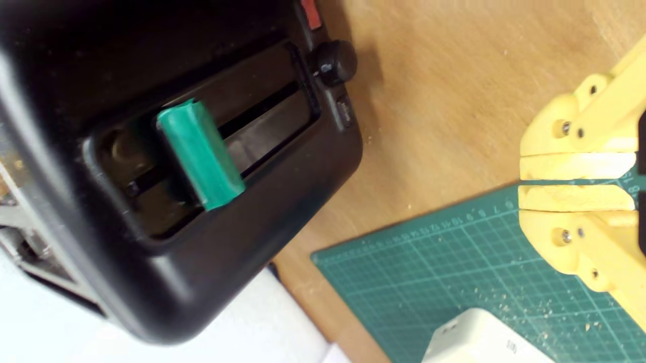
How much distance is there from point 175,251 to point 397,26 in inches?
10.26

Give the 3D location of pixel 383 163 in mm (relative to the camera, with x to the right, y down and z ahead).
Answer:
(80, -31, 418)

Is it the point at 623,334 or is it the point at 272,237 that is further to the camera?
the point at 623,334

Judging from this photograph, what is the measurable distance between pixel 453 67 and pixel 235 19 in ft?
0.60

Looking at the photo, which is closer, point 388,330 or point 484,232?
point 484,232

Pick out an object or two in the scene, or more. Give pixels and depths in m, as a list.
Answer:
- lever (338, 62): 0.302 m

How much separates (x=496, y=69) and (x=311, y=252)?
0.38 meters

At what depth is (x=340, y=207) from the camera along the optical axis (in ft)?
1.65

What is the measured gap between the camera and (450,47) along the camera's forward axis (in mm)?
312

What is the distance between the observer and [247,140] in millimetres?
257

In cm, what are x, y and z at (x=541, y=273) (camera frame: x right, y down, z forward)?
(22.8, 8.3, 37.6)

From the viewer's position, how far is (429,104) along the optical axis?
350 mm

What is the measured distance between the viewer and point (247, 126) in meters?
0.26

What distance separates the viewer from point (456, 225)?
405 mm

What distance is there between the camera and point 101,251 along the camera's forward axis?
186 millimetres

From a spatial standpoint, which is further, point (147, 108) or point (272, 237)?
point (272, 237)

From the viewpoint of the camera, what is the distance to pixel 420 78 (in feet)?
1.12

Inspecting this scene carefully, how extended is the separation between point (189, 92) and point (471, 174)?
10.65 inches
